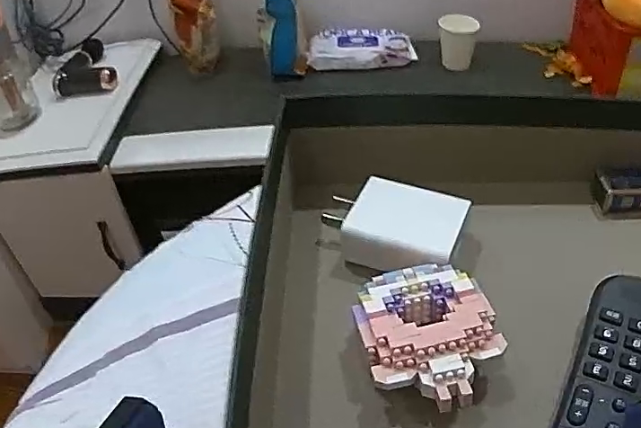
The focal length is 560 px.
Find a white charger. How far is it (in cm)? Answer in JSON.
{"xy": [408, 222], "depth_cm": 24.1}
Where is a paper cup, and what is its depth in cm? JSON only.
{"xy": [459, 42], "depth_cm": 94.6}
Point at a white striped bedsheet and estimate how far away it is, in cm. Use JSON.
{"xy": [116, 370], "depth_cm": 21.5}
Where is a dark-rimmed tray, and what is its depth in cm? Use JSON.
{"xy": [241, 370], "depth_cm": 16.2}
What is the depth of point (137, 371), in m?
0.215
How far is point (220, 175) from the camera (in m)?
0.836
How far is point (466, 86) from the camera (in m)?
0.952
